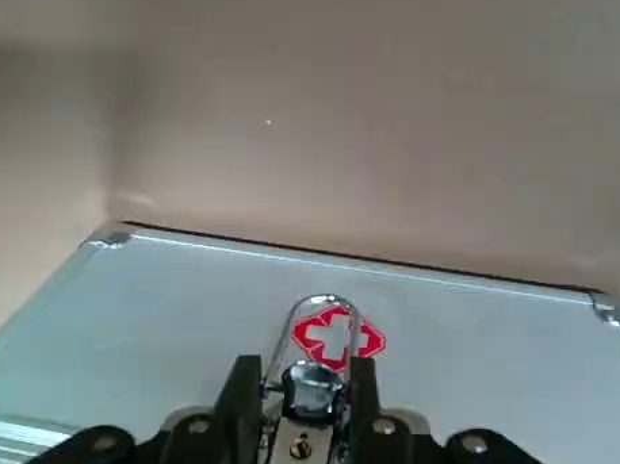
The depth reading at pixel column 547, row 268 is 0.222 metres.
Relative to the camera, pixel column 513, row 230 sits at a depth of 0.216 metres.
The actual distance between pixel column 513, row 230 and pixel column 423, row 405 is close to 0.088 metres.
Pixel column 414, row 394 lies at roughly 0.172 metres from the camera.
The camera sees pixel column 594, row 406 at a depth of 0.168 metres.
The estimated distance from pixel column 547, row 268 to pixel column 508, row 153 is 0.058 metres.
